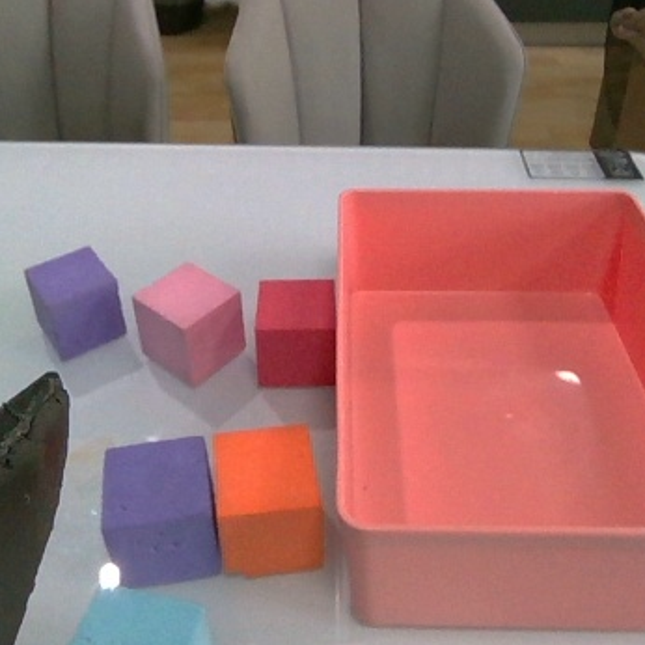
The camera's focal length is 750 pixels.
To move the purple cube near (157, 491) off the picture by the shortest route, should it be slid right or left?
left
If this photo were mirrored side-to-side, on which side of centre would the purple cube near (157, 491) be: right or left?
right
